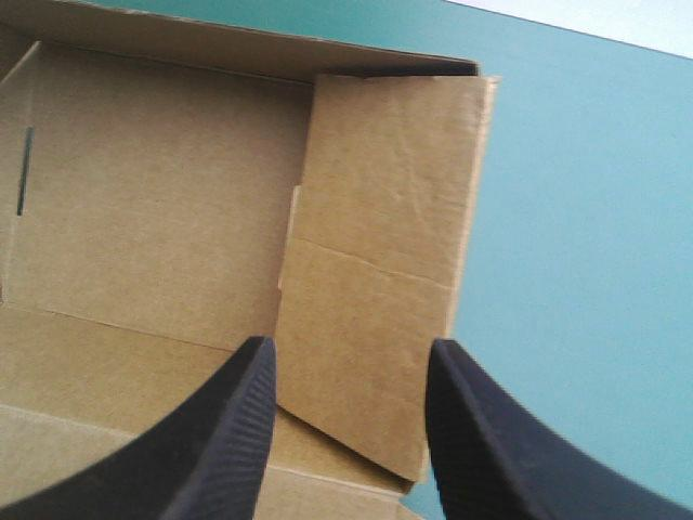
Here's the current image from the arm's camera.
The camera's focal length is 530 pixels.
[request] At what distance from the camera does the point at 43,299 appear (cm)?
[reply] about 34.9 cm
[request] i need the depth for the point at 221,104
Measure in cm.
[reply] about 34.7 cm
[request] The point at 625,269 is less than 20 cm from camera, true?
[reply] nope
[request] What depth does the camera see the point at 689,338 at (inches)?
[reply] about 14.0 in
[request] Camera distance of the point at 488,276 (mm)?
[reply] about 377 mm
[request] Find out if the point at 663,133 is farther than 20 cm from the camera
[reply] yep
